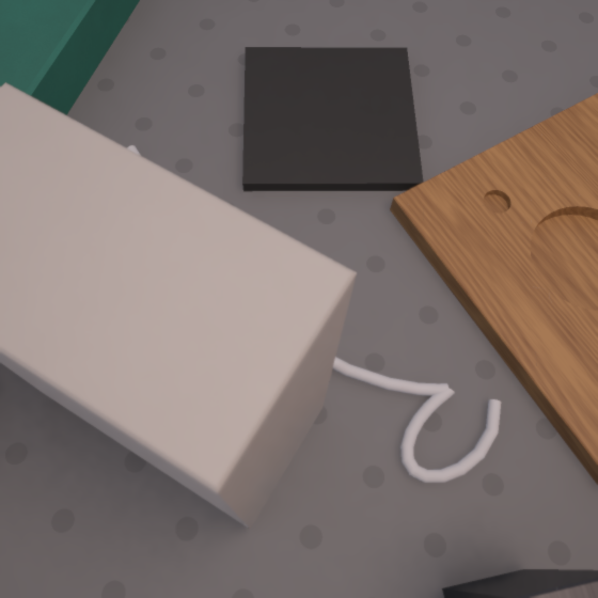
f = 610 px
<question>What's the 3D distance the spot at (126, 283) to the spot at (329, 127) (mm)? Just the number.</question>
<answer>200</answer>
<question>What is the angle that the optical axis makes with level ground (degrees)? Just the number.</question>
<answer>66</answer>
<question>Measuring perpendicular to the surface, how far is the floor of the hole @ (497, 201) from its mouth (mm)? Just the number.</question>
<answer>4</answer>
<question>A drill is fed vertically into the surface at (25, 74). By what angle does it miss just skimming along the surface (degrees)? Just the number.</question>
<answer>90</answer>
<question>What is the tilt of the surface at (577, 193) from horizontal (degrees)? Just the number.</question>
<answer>0</answer>
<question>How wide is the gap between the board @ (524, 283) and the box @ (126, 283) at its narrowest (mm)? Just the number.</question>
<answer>80</answer>
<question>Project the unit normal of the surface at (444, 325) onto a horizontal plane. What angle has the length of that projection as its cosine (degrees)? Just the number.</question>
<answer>90</answer>
